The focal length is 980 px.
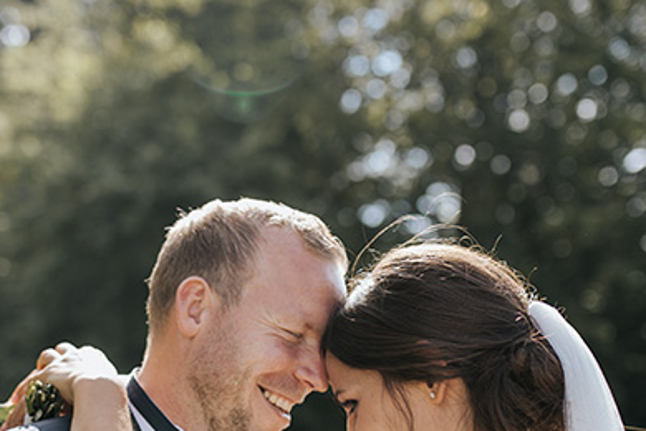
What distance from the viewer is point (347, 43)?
16.9 meters

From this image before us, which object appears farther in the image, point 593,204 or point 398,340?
point 593,204

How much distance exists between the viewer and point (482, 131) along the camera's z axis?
655 inches

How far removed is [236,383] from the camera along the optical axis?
276cm

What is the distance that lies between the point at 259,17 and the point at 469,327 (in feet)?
49.7

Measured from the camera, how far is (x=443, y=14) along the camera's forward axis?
54.8 ft

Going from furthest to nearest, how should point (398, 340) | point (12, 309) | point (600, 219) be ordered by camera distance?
point (12, 309) > point (600, 219) > point (398, 340)

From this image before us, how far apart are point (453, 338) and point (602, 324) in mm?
14333

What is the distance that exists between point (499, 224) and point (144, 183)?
19.5 feet

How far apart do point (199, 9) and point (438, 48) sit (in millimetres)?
4259

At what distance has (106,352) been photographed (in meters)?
15.3

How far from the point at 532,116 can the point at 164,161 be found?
610 centimetres

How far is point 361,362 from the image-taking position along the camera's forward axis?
8.92 ft

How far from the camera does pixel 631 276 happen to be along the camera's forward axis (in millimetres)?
15587

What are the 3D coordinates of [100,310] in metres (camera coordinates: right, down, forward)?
(-3.69, 1.58, 15.95)

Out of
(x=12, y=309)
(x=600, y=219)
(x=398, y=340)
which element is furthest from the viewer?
(x=12, y=309)

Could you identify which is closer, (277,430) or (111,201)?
(277,430)

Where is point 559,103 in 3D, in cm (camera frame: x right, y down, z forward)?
(379, -179, 1637)

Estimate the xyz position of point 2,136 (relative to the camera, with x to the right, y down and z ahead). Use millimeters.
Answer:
(-6098, -1499, 18313)

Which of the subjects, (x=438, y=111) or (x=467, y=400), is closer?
(x=467, y=400)

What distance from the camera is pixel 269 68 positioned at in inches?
652

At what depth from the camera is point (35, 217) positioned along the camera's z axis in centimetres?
1681

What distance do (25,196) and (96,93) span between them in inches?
94.7
